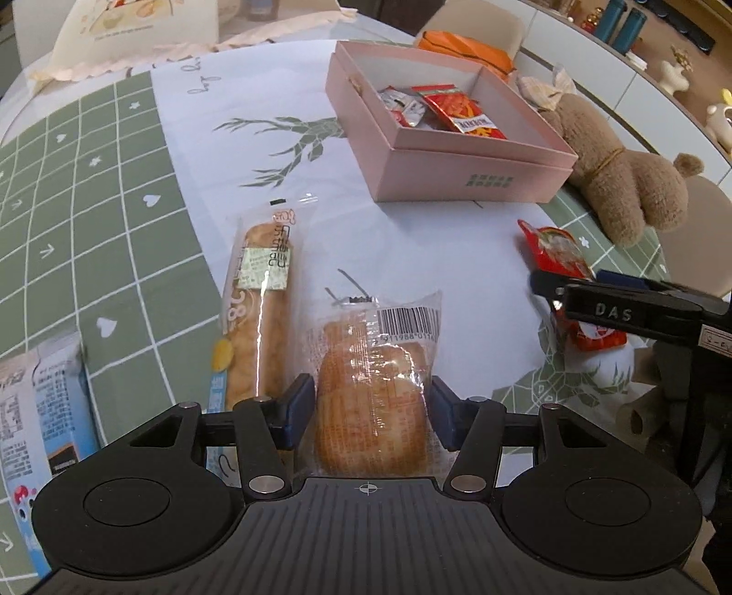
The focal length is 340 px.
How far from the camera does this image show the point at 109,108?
263 millimetres

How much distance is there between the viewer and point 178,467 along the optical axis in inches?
2.34

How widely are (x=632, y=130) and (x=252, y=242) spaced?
119.2 cm

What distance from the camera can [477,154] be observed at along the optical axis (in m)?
0.234

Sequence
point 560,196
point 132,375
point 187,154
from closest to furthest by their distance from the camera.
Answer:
point 132,375 < point 187,154 < point 560,196

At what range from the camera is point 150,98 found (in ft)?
0.935

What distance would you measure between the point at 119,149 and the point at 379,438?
0.333m

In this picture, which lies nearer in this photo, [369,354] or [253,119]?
[369,354]

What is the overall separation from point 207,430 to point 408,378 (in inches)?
2.96

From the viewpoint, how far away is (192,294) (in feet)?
0.614

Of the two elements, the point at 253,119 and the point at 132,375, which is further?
the point at 253,119

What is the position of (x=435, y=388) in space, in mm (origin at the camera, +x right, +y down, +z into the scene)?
(25, 31, 120)

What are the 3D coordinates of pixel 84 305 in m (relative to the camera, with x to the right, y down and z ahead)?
(-0.182, 0.003, 0.165)

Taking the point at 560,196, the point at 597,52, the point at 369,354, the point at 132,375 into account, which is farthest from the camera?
the point at 597,52

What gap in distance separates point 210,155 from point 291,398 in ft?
0.784

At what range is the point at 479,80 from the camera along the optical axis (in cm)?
35.9

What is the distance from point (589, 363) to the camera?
0.221 metres

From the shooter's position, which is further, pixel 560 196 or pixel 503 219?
pixel 560 196

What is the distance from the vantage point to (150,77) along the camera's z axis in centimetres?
28.8

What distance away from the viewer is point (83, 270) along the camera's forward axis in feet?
0.577

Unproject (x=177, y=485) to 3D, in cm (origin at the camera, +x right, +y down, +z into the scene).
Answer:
(-3.9, 3.7, 5.4)

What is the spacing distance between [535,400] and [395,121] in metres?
0.203

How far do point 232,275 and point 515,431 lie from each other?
15.1 cm
